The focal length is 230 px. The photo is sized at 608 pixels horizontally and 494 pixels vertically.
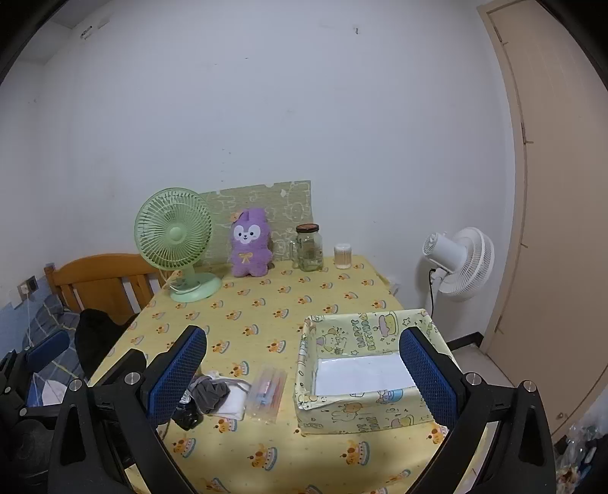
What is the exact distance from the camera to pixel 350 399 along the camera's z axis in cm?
20.7

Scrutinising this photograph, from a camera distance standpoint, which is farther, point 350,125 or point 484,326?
point 484,326

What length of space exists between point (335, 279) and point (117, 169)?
927mm

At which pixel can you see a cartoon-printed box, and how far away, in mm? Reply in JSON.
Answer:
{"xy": [361, 380], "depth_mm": 324}

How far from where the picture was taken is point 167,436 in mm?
231

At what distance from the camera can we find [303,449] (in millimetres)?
231

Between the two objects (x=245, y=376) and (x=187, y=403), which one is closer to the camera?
(x=187, y=403)

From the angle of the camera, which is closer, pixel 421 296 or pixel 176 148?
pixel 176 148

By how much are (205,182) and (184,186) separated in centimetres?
8.1

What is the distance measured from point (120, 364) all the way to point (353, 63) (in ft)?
3.162

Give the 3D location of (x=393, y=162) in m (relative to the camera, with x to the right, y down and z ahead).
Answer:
(0.331, -0.362, 0.750)

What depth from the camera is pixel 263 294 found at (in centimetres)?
63.1

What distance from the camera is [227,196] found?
29.75 inches

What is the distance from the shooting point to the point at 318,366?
0.355m

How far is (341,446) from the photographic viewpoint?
9.04 inches

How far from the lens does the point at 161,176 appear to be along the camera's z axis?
2.294 ft

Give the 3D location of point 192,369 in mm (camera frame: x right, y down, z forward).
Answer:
(-48, 47, 87)

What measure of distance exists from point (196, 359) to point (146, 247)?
1.723 feet
